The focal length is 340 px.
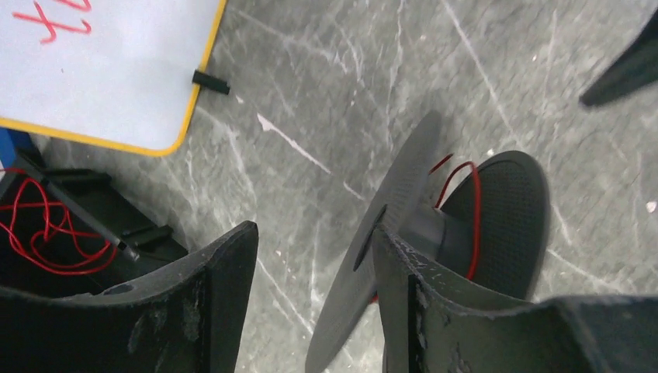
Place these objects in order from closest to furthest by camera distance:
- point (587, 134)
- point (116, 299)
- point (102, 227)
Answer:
point (116, 299) → point (102, 227) → point (587, 134)

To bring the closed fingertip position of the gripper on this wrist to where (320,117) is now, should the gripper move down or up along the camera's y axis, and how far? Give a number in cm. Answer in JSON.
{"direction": "up", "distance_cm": 9.0}

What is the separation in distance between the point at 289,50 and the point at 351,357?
33.0cm

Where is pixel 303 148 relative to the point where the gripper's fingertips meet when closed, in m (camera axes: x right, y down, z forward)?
(-0.019, -0.059, 0.198)

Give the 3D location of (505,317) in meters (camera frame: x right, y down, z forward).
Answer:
(0.022, 0.016, 0.041)

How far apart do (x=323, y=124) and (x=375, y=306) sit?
0.20 m

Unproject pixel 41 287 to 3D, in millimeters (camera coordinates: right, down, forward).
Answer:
(-284, 98, 329)

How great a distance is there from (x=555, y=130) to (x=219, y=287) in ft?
1.16

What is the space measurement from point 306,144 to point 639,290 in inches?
14.25

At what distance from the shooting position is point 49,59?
243 mm

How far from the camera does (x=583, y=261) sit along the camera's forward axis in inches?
13.01

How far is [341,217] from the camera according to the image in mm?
349

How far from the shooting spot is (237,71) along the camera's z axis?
348 millimetres

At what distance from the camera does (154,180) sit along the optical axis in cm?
36.5

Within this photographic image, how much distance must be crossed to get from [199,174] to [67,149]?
157 mm

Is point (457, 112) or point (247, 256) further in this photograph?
point (457, 112)

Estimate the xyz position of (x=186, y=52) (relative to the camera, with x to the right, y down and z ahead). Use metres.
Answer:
(-0.132, -0.127, 0.311)

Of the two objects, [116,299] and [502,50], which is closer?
[116,299]

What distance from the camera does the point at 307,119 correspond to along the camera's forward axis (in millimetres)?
345

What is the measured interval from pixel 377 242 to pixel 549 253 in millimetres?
297

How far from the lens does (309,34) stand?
1.110 ft

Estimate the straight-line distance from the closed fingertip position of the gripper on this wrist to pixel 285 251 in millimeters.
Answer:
218

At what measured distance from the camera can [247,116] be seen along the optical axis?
350mm

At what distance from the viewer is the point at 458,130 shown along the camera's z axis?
33.2cm

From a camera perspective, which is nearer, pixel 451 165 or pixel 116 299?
pixel 116 299

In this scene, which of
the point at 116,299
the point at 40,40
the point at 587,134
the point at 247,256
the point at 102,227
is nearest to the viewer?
the point at 116,299

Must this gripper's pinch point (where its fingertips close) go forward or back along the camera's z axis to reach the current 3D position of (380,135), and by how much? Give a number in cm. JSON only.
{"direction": "forward", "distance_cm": 19.0}
